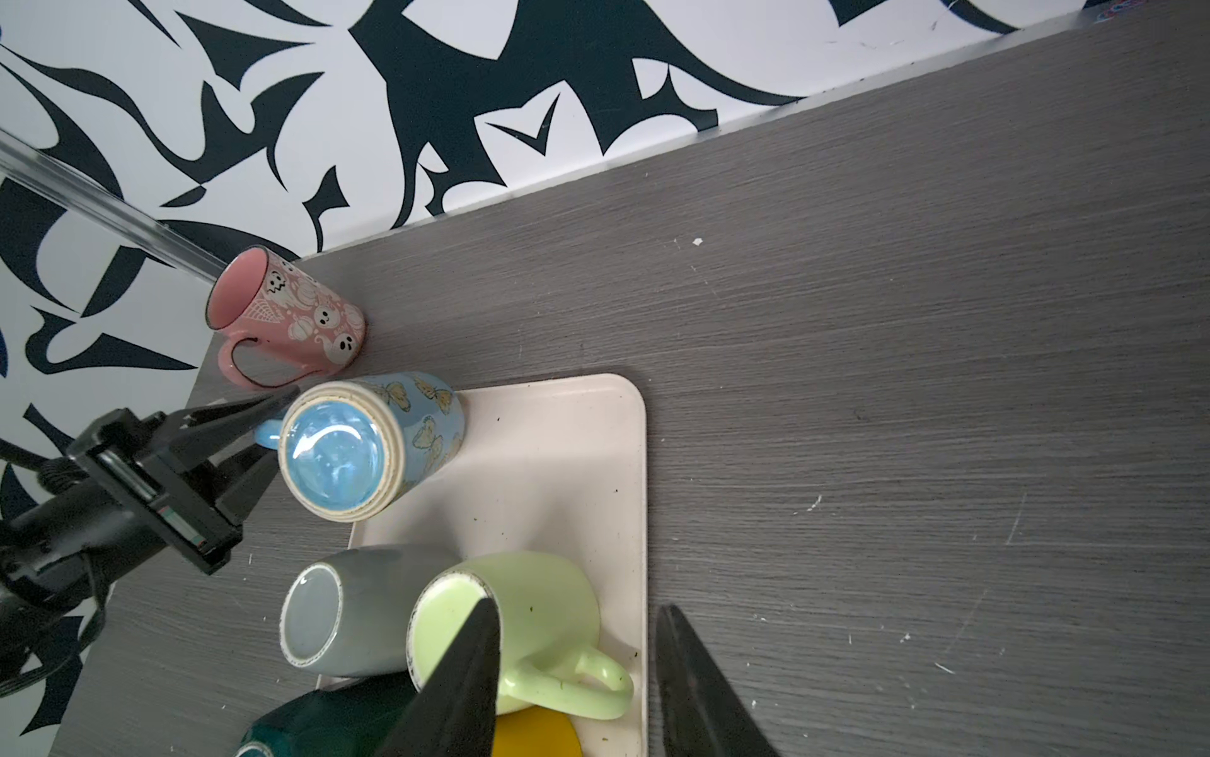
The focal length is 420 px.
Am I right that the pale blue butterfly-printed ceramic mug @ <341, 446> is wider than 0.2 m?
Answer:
No
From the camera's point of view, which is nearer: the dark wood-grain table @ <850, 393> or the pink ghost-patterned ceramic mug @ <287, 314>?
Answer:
The dark wood-grain table
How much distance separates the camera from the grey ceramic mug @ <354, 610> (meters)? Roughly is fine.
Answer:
Approx. 0.25 m
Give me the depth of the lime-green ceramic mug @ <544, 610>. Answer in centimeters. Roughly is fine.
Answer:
Approx. 23 cm
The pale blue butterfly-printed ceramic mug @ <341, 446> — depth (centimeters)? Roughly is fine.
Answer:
Approx. 27 cm
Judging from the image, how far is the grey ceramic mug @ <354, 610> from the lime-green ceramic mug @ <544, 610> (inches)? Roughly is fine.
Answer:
Approx. 5 in
